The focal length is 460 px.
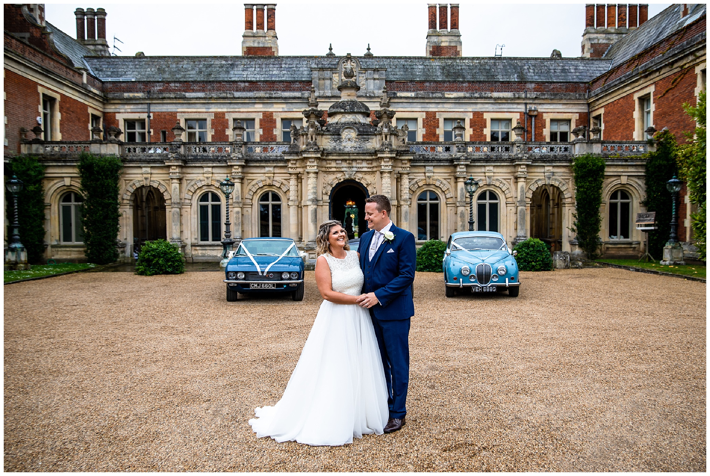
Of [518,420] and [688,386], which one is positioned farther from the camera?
[688,386]

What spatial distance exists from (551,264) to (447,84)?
45.2 feet

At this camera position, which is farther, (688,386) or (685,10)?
(685,10)

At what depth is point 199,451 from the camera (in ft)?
12.5

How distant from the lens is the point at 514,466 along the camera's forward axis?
356 centimetres

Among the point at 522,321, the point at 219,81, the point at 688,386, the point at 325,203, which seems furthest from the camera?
the point at 219,81

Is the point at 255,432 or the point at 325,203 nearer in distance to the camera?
the point at 255,432

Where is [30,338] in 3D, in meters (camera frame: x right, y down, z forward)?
(-5.24, 1.63, 7.44)

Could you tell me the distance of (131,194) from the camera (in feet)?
69.0

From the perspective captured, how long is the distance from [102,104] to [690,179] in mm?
28330

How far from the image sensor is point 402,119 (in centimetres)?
2653

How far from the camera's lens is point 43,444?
3922 millimetres

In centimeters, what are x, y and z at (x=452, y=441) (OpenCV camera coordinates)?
(83, 174, 396)

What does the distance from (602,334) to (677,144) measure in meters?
15.4

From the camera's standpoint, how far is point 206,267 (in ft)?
63.1

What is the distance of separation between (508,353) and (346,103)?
14.6 m

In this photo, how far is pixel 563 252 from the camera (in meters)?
17.7

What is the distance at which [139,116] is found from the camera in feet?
87.4

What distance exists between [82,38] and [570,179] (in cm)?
3248

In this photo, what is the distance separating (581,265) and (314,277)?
1039 centimetres

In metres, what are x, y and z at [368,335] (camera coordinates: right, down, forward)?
(0.12, 0.86, 4.06)

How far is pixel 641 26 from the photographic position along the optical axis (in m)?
27.3

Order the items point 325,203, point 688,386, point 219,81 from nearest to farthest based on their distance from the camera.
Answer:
point 688,386, point 325,203, point 219,81
